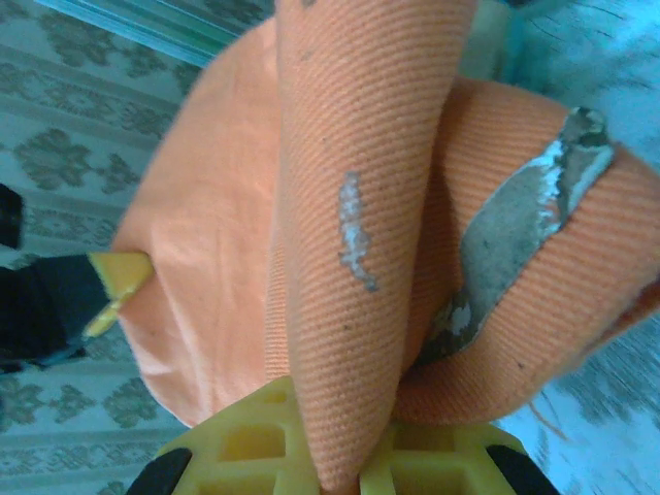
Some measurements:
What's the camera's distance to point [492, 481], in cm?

5.3cm

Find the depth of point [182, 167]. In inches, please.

10.3in

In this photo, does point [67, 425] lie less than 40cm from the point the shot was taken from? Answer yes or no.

No

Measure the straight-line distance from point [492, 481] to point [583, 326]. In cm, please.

2.4cm

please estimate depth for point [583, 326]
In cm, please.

5.1cm

